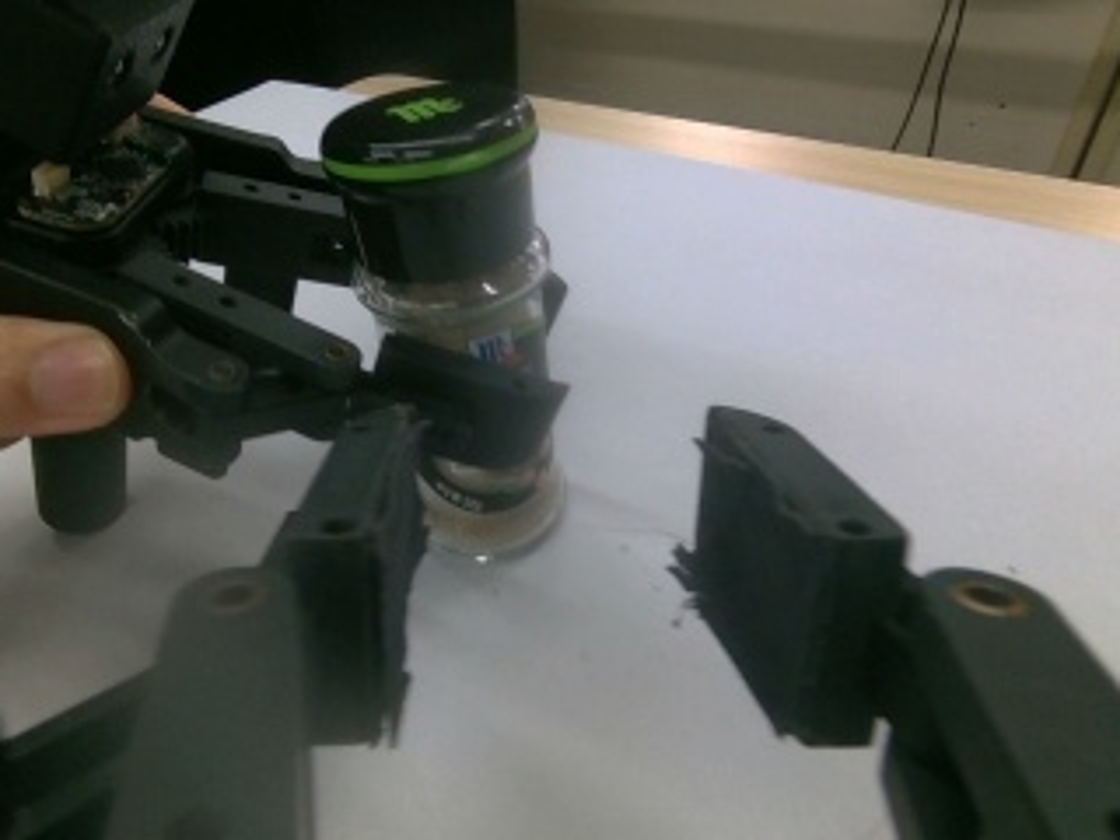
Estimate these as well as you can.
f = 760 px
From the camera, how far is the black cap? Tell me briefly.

Depth: 12.9 centimeters.

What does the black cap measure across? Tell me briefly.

Close to 3.5 centimeters.

